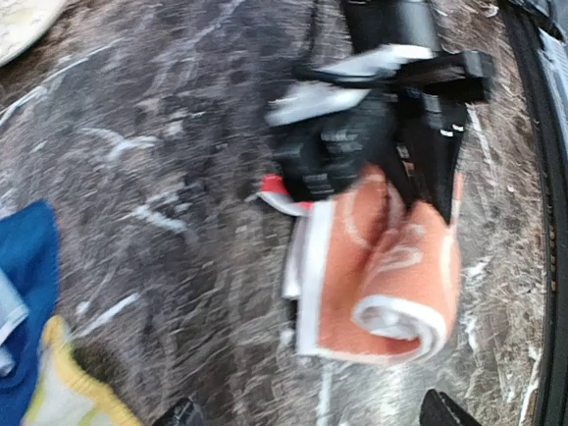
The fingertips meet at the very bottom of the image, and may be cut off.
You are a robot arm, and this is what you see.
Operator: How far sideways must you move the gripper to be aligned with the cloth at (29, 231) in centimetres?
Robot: 20.3 left
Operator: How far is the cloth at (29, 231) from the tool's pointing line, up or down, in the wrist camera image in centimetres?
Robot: 1.5 up
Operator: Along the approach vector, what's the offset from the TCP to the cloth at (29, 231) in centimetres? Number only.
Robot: 10.9
